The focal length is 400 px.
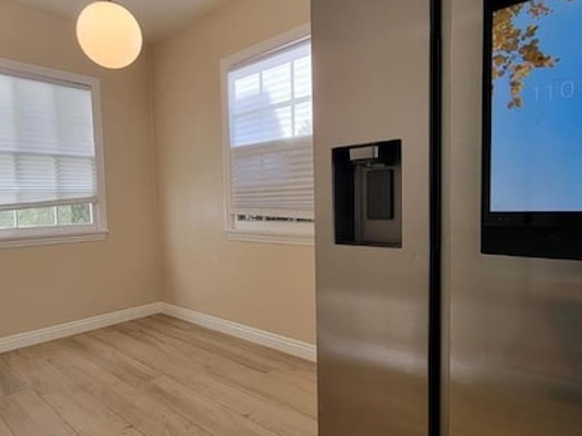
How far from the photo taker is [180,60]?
3.53 m

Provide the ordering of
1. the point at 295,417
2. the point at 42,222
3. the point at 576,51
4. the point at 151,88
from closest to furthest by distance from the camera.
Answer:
the point at 576,51
the point at 295,417
the point at 42,222
the point at 151,88

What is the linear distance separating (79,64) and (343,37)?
2.78 metres

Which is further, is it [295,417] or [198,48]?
[198,48]

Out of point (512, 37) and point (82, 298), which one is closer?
point (512, 37)

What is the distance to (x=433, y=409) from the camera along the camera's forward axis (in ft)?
4.03

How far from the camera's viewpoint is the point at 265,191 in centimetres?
299

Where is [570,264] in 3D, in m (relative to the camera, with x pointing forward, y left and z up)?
(0.99, -0.64, -0.11)

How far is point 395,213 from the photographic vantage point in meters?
1.38

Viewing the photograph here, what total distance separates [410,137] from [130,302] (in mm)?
3227

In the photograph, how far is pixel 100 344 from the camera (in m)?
3.01

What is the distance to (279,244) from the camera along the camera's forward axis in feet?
9.53

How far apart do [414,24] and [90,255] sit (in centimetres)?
314

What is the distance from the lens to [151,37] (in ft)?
12.0

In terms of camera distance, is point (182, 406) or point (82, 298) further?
point (82, 298)

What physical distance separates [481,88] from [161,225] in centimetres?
334

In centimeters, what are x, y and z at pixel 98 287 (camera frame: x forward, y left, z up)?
(343, 169, -61)

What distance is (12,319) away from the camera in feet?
9.57

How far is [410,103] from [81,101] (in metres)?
3.03

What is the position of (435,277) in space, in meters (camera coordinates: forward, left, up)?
(1.20, -0.41, -0.17)

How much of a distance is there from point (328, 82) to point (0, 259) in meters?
2.81

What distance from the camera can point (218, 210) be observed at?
3349mm

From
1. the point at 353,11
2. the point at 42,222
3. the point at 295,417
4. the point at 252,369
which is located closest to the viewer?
the point at 353,11
